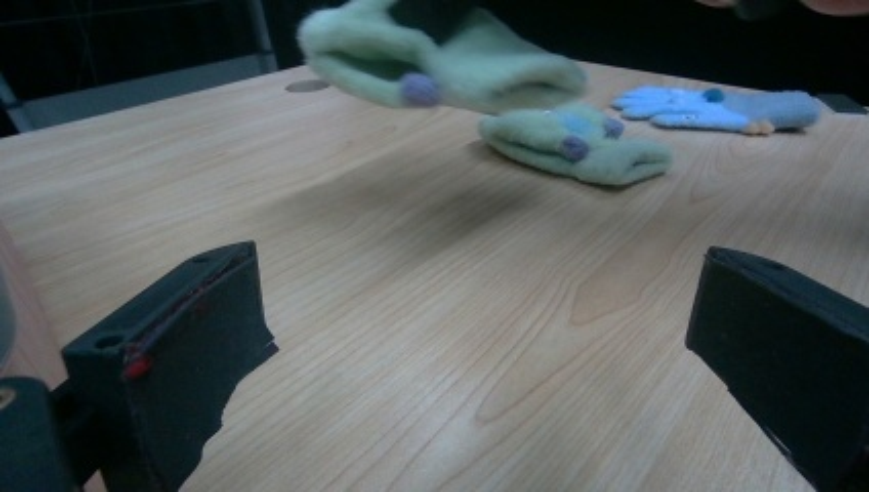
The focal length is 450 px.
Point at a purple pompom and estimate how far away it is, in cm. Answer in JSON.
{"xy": [421, 95], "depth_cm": 17.6}
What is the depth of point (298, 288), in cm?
20.3
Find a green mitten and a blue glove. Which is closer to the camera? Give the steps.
Green mitten: pixel (562, 140), depth ≈ 27.3 cm
Blue glove: pixel (759, 113), depth ≈ 32.0 cm
Comparison: 27.3 < 32.0
Answer: green mitten
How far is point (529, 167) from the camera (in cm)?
29.3
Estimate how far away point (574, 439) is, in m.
0.138
